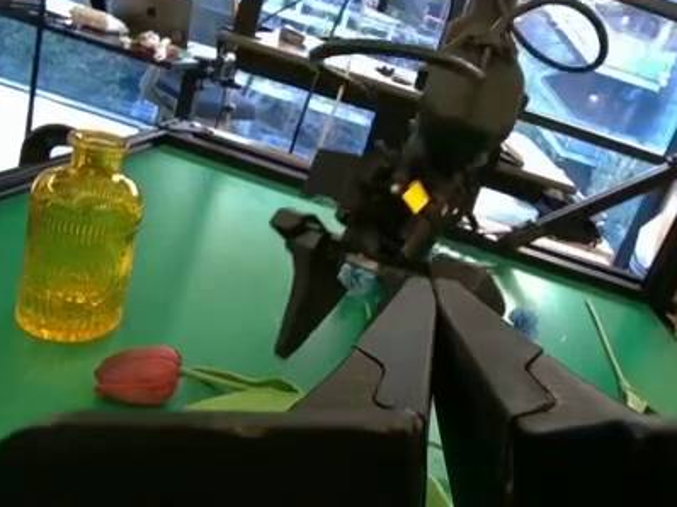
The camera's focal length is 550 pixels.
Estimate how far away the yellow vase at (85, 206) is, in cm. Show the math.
Real size ≈ 13.5 cm
Edges: (68, 341), (95, 131)
Size in pixels = √((95 - 68)² + (341 - 131)²) = 212 px
Depth = focal length × real size / size in pixels = 550 × 13.5 / 212 = 35.0 cm
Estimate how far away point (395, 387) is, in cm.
6.3
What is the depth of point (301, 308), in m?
0.379
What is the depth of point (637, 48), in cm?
338.6
